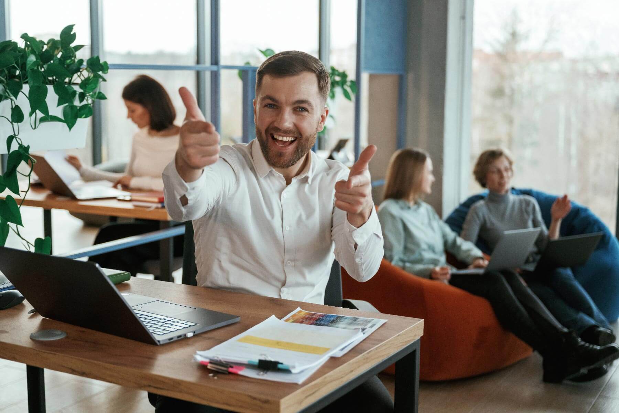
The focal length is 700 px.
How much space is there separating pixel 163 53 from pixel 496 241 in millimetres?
3161

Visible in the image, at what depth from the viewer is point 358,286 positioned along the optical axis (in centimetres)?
338

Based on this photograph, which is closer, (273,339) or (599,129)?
(273,339)

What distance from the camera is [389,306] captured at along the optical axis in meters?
3.27

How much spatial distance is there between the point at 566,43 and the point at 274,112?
12.0 ft

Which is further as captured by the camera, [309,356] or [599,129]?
[599,129]

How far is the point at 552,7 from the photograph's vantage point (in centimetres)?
491

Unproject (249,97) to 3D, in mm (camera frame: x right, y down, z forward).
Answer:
(-338, -616, 3979)

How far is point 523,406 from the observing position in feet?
9.55

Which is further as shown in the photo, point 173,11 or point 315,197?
point 173,11

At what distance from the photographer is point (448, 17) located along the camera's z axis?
16.4 feet

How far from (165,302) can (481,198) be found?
10.4 feet

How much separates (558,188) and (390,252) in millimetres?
2159

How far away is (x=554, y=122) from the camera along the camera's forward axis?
502 cm

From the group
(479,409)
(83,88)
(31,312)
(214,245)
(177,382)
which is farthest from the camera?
(479,409)

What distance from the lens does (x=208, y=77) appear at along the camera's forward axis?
5891 mm

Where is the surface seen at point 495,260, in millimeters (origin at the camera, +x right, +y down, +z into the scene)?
(869, 250, 3277)

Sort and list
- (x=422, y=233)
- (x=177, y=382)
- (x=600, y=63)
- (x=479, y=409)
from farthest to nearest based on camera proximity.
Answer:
(x=600, y=63)
(x=422, y=233)
(x=479, y=409)
(x=177, y=382)

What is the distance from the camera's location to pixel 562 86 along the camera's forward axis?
16.2ft

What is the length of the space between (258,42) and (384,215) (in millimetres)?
2534

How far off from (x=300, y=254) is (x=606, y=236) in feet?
8.94

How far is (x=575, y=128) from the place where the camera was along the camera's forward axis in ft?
16.2

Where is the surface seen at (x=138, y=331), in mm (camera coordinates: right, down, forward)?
(-324, 237, 1330)
